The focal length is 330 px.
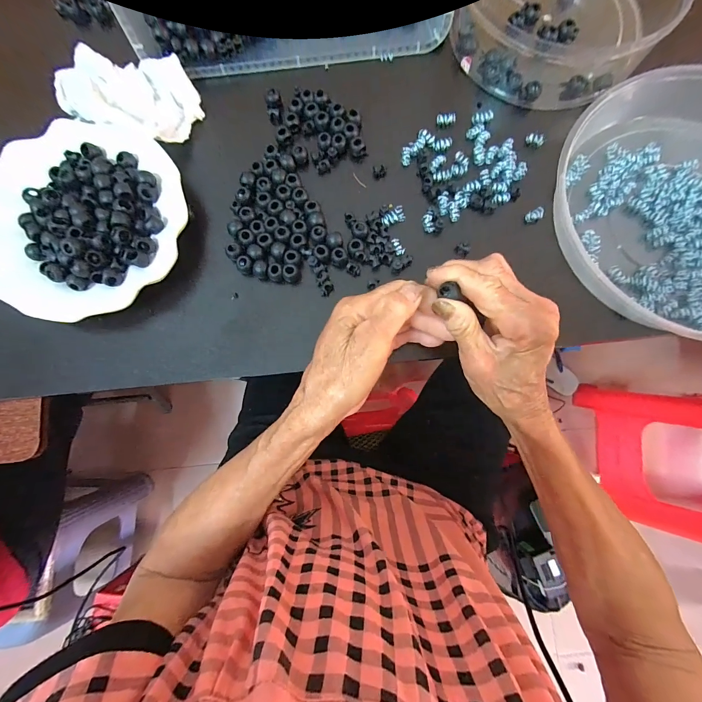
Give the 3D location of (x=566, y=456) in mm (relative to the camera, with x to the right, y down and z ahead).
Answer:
(161, 79, 243)

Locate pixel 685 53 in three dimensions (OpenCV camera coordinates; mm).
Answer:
(359, -319, 349)

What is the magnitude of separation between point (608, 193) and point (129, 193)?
421mm

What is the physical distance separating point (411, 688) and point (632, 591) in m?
0.200

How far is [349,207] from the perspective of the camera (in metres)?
0.335

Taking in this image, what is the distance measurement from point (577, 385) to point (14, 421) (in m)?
1.313

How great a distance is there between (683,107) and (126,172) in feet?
1.987

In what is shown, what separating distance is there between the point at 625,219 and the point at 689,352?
1.073m

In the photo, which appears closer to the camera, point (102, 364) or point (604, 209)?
point (604, 209)

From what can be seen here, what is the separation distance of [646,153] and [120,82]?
0.495m

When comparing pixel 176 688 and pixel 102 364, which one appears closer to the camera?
pixel 176 688

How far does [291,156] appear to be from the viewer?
11.87 inches

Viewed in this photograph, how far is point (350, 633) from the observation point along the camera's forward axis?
181mm

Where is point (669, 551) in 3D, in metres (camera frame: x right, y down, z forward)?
(0.986, 0.619, 1.007)

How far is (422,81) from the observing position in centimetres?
33.4

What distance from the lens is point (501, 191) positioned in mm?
296

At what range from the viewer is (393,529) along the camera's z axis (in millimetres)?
313

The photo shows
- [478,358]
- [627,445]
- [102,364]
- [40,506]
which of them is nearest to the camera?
[478,358]

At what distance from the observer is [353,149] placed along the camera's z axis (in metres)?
0.304

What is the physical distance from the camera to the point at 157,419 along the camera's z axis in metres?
0.976

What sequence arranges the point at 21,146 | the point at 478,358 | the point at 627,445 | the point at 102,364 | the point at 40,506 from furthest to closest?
the point at 627,445
the point at 40,506
the point at 102,364
the point at 21,146
the point at 478,358

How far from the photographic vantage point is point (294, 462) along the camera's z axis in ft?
0.819

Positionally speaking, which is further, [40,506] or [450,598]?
[40,506]
